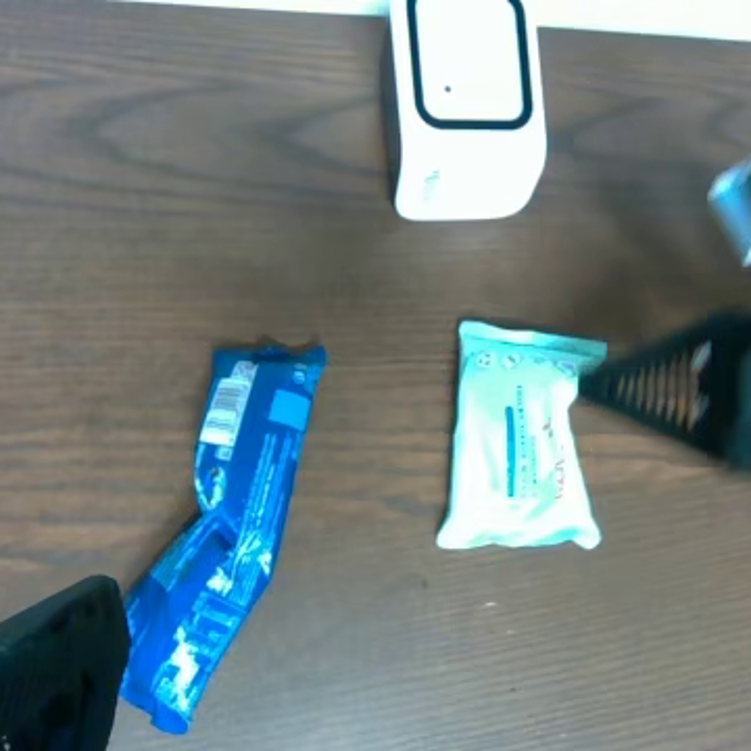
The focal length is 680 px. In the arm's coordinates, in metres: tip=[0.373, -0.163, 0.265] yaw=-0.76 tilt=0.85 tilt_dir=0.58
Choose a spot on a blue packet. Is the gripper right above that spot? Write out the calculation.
Blue packet: pixel (201, 587)
Spot straight below the gripper: (304, 630)
Offset right in the picture ≈ -0.050 m
Offset up in the picture ≈ 0.018 m
Picture right, in the arm's axes = (cos(yaw), sin(yaw)) = (cos(-0.76), sin(-0.76)) = (0.725, -0.689)
Picture up, in the arm's axes = (-sin(yaw), cos(yaw)) = (0.689, 0.725)
Move = offset right × picture right + offset up × picture up = -0.050 × (0.725, -0.689) + 0.018 × (0.689, 0.725) = (-0.024, 0.048) m
Goal = tip + move = (0.373, -0.163) + (-0.024, 0.048) = (0.349, -0.115) m
Length of the move = √((-0.024)² + 0.048²) = 0.054 m
Lined up (within 0.02 m)? 0.054 ≥ 0.02, so no
